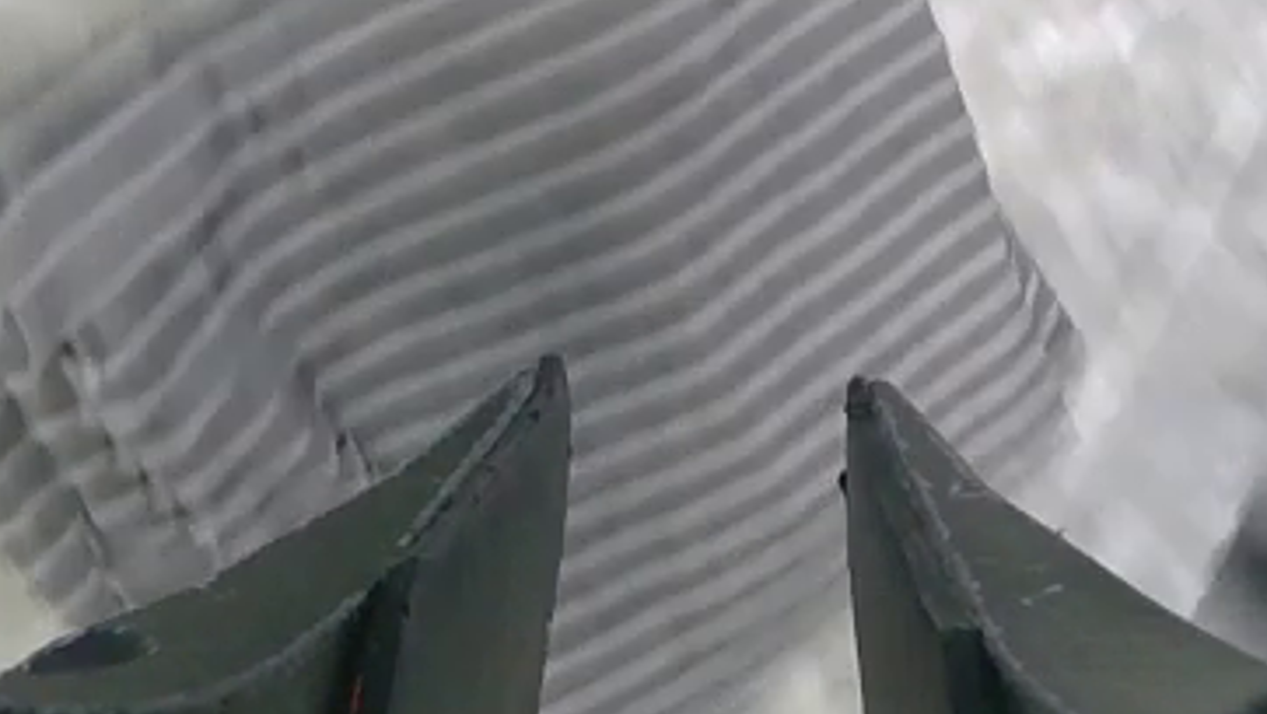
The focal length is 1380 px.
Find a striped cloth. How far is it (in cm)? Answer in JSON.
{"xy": [628, 117], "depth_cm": 29.3}
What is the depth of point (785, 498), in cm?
33.7
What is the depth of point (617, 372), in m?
0.30
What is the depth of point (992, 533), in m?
0.10
